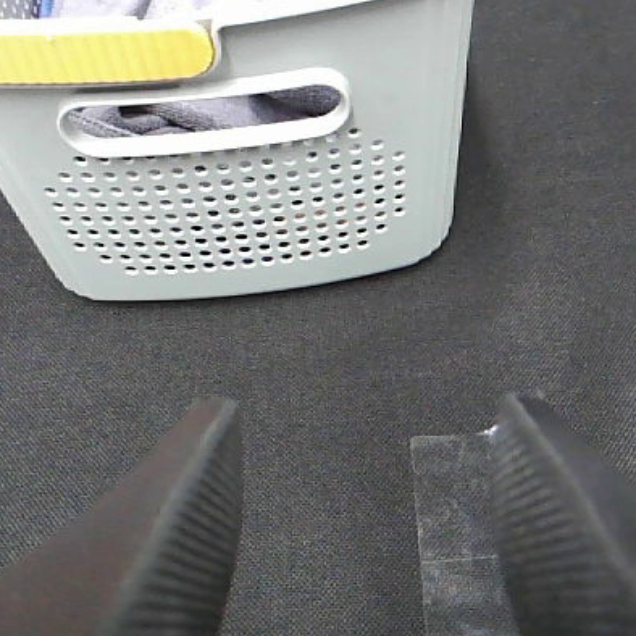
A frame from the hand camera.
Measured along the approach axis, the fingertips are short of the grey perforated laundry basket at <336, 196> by 272 mm.
